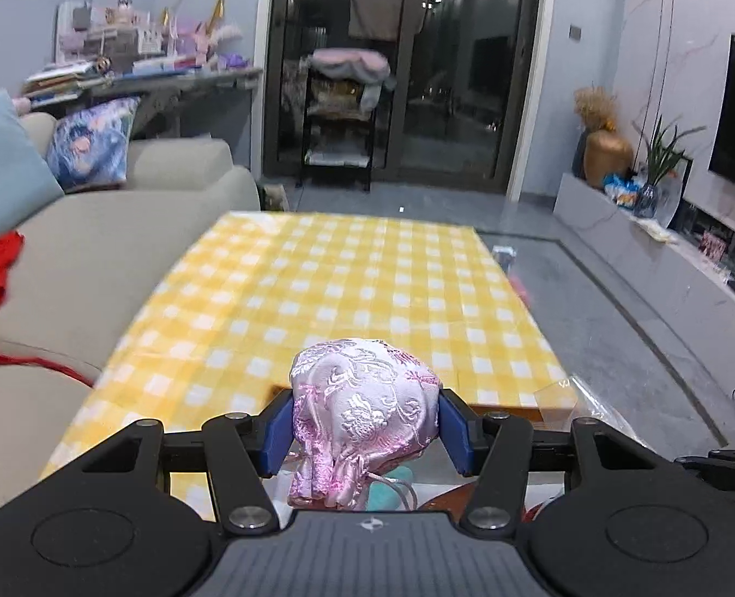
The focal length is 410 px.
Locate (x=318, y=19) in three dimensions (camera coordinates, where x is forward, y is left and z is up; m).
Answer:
(2.029, 0.300, 1.678)

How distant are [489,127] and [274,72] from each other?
143.6 centimetres

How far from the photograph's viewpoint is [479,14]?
2060 millimetres

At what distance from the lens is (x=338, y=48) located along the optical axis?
7.013ft

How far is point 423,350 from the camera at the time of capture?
51.6 centimetres

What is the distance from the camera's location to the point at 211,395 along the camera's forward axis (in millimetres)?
414

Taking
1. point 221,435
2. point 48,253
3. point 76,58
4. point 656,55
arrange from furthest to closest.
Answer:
point 656,55
point 76,58
point 48,253
point 221,435

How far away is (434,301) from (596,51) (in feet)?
8.244

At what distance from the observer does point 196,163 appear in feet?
3.551

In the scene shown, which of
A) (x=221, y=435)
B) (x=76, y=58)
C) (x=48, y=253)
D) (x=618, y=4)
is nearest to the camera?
(x=221, y=435)

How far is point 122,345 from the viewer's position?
1.551 ft

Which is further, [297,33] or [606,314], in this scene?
[297,33]

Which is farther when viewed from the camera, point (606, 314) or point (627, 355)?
point (606, 314)

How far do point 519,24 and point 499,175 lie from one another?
3.527 ft

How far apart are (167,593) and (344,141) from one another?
2.563 meters

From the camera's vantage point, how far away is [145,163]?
1.041 m

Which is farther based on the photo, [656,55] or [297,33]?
[297,33]

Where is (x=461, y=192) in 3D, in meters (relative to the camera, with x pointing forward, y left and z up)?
(2.587, -0.616, 0.703)

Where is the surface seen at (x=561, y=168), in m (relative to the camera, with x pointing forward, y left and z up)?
(2.426, -1.301, 0.880)

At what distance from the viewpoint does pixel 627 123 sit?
1.878 m

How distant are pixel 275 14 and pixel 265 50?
243 mm

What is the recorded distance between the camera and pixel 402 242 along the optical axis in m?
0.794

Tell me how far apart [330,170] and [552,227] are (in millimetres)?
1356
